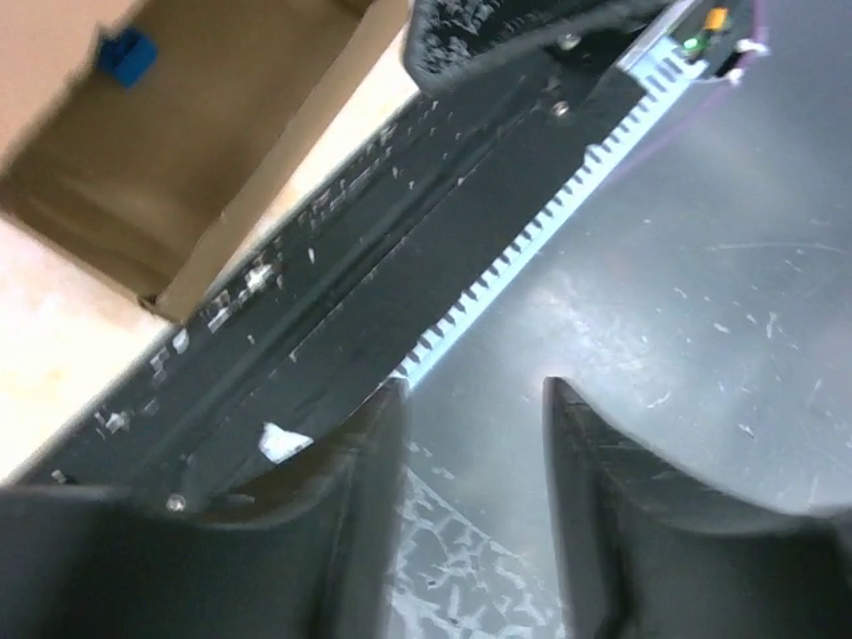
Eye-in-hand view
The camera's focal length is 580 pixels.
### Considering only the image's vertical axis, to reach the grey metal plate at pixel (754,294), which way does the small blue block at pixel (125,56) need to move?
down

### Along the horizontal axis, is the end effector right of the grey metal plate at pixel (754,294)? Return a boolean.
false

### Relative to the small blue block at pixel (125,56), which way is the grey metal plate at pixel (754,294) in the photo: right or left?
right

